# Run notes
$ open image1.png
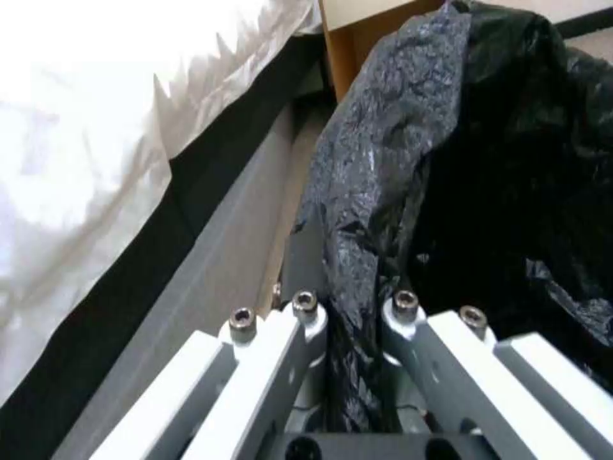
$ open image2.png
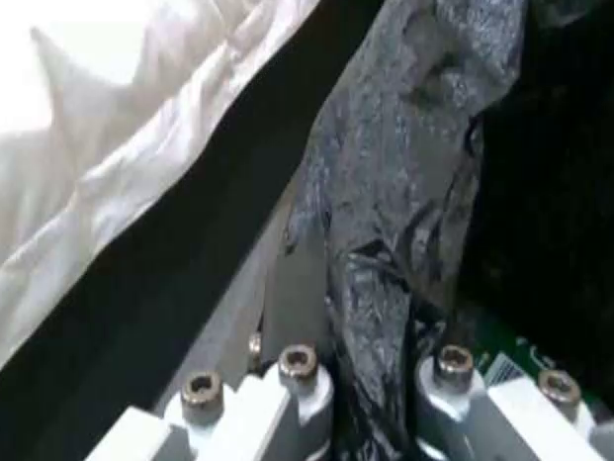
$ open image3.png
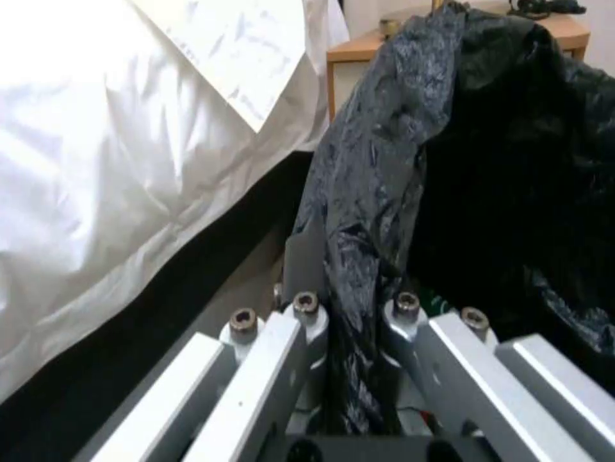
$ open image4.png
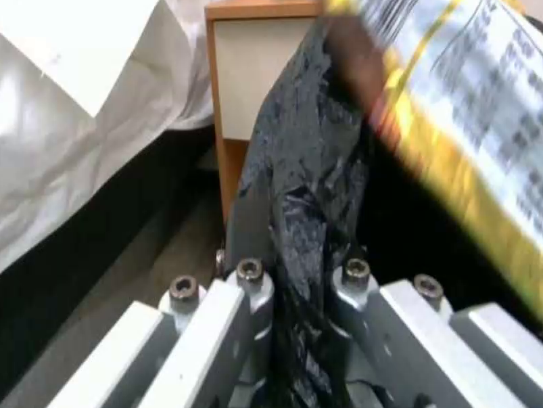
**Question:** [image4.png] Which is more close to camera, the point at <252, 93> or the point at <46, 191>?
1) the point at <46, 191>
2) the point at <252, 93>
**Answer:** 1)

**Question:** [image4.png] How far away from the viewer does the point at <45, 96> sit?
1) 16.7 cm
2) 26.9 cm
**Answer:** 2)

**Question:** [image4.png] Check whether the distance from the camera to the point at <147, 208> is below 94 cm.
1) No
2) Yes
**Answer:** 2)

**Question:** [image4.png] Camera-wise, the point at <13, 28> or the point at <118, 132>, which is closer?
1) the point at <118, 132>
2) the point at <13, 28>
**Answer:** 2)

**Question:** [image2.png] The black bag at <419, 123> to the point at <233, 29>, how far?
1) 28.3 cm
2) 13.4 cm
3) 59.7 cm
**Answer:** 1)

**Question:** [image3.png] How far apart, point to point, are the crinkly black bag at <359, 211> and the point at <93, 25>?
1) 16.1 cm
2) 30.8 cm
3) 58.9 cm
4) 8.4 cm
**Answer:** 2)

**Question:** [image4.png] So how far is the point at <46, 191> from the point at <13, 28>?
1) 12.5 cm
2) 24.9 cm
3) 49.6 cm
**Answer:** 1)

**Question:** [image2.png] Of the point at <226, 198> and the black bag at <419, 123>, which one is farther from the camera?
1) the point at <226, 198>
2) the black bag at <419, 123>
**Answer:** 1)

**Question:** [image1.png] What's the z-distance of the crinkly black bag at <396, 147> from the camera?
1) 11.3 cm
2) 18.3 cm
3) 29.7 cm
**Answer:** 1)

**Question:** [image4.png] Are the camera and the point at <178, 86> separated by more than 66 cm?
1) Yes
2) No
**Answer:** 2)

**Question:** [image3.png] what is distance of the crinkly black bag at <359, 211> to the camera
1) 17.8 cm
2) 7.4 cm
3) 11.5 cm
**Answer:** 3)

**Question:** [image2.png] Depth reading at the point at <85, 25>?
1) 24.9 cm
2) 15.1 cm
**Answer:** 1)

